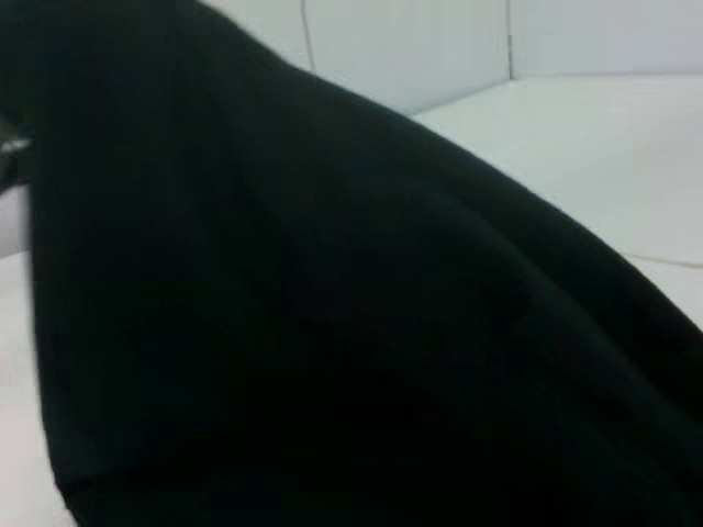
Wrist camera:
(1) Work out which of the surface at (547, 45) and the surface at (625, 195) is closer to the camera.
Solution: The surface at (625, 195)
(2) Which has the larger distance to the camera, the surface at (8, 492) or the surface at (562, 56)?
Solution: The surface at (562, 56)
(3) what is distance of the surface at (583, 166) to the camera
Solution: 662mm
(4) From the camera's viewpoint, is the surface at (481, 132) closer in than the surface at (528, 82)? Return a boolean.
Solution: True
